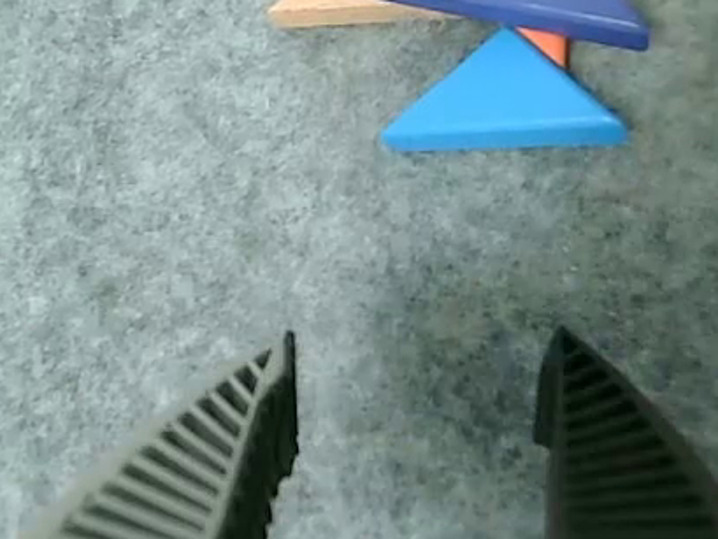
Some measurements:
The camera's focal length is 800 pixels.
What distance is the point at (236, 120) from the camera at, in cm? -> 16.6cm.
How much distance lies between the point at (597, 220) and the point at (185, 309), point to point, in cm? -> 8.1cm.
Which sits further from the lens, the point at (597, 220) or the point at (185, 309)? -> The point at (185, 309).
Find the depth of the point at (432, 309). Use cm. -> 14.6cm.
